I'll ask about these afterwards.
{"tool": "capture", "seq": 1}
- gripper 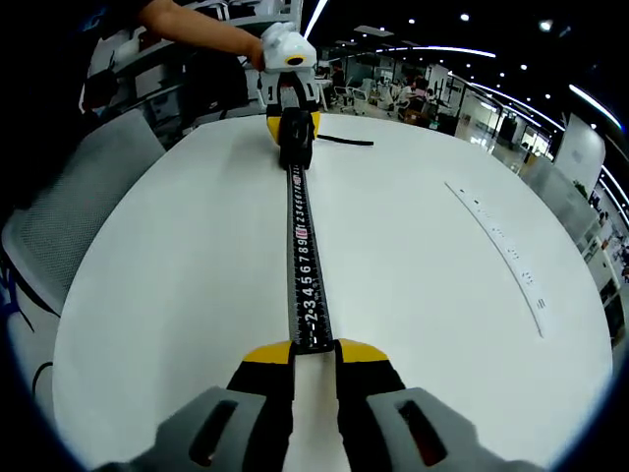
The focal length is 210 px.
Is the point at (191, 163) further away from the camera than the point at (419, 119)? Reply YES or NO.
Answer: NO.
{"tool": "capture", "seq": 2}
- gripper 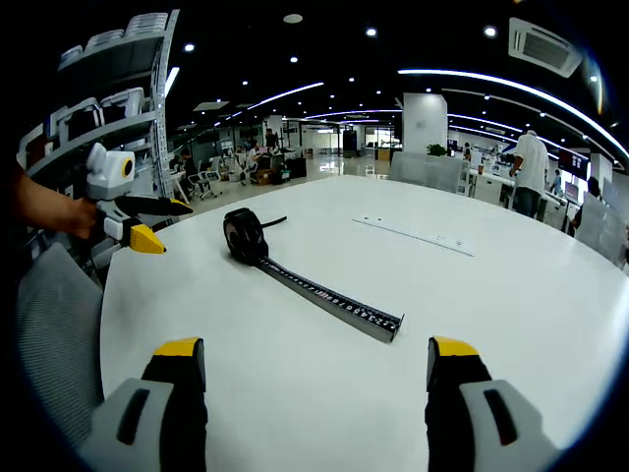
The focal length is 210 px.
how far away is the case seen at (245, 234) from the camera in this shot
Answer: 31.5 centimetres.
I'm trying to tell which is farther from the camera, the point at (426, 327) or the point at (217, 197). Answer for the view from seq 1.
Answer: The point at (217, 197).
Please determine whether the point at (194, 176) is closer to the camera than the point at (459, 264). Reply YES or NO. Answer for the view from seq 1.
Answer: NO.
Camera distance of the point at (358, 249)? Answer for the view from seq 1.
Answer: 19.4 centimetres.
